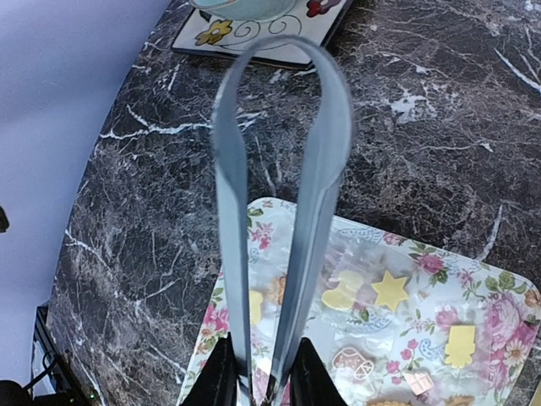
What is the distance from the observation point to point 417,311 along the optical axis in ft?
0.490

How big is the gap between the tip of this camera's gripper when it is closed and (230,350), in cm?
1.4

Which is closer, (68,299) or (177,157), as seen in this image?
(177,157)

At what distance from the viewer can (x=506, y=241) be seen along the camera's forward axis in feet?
0.437

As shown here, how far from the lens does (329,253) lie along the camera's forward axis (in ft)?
0.597

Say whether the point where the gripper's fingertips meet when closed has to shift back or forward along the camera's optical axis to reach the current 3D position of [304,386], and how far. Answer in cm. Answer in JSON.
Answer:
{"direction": "back", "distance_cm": 2.6}

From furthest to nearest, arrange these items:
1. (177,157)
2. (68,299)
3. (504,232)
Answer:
(68,299), (177,157), (504,232)

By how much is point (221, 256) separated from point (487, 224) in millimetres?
196

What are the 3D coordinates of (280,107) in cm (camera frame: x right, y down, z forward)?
(1.5, -8.0, 23.3)

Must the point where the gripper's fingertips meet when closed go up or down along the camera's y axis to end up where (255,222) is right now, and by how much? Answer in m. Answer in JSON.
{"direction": "up", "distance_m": 0.038}

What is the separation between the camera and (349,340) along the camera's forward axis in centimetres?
16.5

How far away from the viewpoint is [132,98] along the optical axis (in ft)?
1.178

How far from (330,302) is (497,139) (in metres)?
0.157

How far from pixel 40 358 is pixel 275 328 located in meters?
0.523

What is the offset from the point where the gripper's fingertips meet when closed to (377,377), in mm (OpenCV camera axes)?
(72, 57, 56)

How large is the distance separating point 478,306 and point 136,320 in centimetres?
30.0

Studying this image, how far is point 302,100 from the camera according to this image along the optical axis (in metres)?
0.224

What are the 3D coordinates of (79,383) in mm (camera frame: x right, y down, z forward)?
(-268, 263, 308)

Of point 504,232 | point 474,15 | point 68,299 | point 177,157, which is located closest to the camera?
point 504,232

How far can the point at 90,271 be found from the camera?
0.326 metres

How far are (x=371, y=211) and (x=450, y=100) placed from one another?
0.326ft

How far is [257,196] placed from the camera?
22.6cm

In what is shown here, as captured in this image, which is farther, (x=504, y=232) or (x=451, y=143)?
(x=451, y=143)

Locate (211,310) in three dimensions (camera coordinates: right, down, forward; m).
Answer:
(-0.038, 0.081, 0.206)

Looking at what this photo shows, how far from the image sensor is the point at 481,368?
0.119m

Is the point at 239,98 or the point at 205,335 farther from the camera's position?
the point at 239,98

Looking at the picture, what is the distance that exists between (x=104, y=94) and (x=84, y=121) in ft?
0.186
